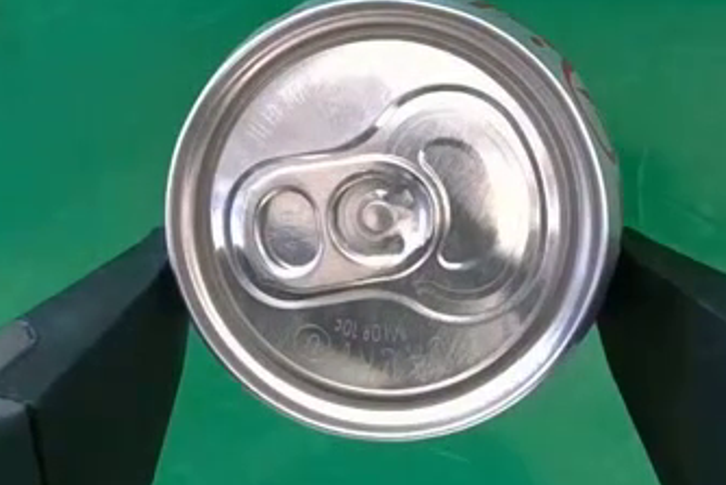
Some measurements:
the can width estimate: 6.0 cm
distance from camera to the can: 9.3 cm
